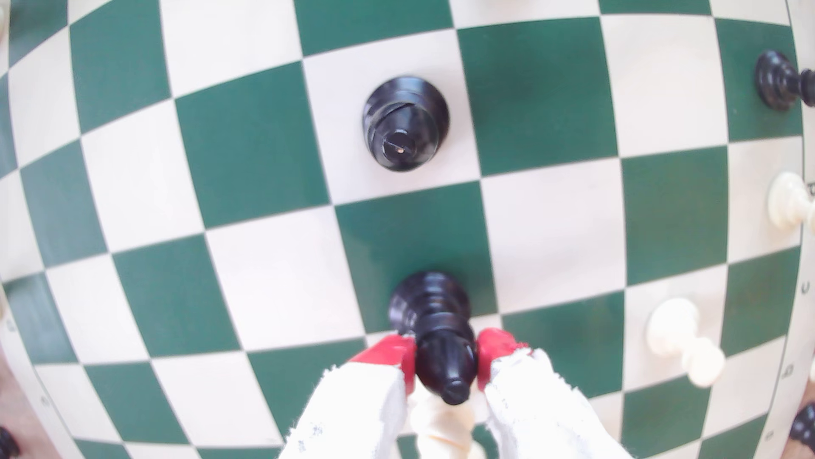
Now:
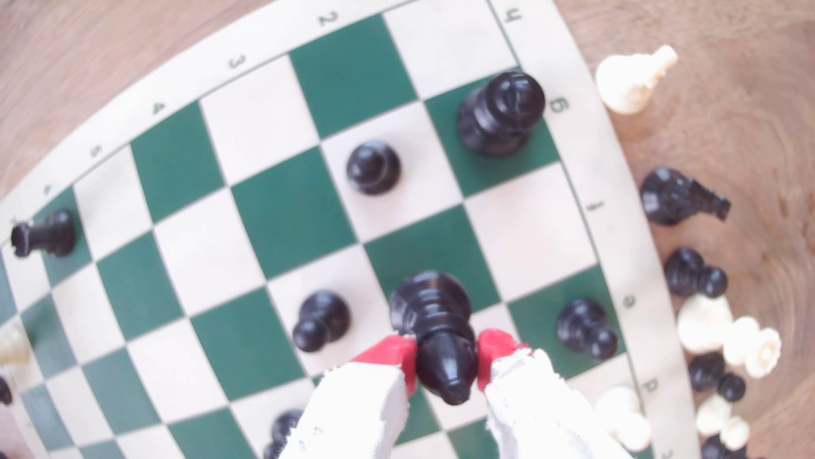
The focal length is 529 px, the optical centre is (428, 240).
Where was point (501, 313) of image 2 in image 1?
[709, 28]
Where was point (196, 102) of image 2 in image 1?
out of view
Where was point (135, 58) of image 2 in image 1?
out of view
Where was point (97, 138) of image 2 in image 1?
out of view
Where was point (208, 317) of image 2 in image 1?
out of view
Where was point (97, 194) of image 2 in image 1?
out of view
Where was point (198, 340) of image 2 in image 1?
out of view
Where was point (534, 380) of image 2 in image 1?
on the gripper
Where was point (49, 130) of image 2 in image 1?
out of view
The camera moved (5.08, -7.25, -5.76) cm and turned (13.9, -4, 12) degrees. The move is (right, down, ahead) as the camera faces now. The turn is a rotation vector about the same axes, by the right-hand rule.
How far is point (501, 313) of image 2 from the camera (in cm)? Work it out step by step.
In image 1: (709, 28)
Lens distortion: too large to triangulate
Depth ~ 18.0 cm
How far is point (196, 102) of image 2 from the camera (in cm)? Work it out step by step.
In image 1: out of view, so can't triangulate
Depth ~ 17.5 cm
